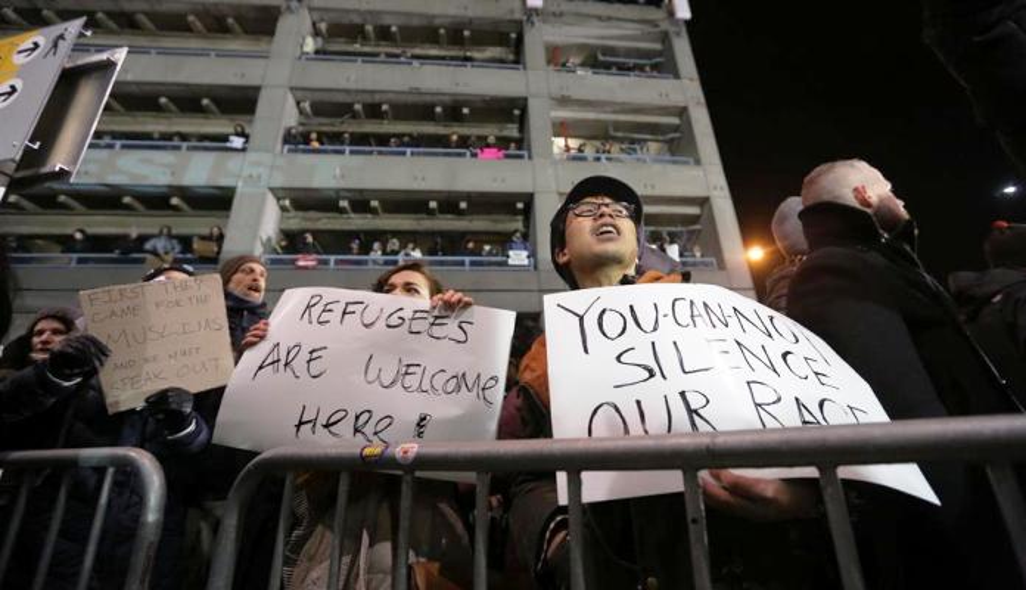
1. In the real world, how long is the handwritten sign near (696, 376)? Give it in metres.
0.67
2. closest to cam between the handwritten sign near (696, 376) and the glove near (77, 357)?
handwritten sign
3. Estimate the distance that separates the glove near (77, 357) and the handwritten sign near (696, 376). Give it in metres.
1.75
